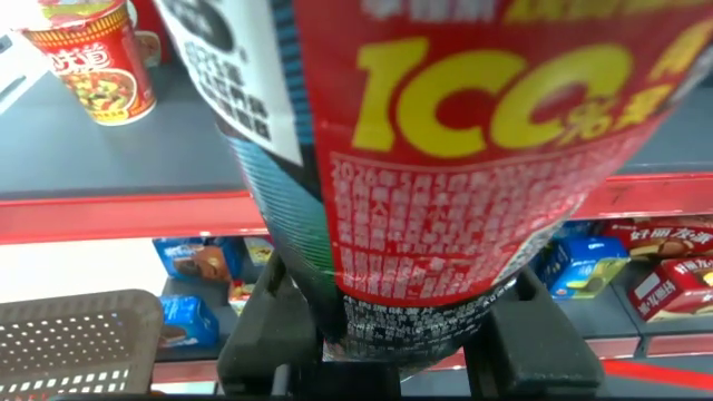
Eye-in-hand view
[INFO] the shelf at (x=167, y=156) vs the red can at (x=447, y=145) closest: red can
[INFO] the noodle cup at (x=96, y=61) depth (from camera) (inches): 12
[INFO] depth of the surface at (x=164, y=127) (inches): 13
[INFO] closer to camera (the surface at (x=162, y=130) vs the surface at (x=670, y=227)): surface at (x=162, y=130)
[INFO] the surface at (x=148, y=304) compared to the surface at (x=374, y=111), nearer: surface at (x=374, y=111)
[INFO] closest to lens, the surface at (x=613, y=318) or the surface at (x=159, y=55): surface at (x=159, y=55)
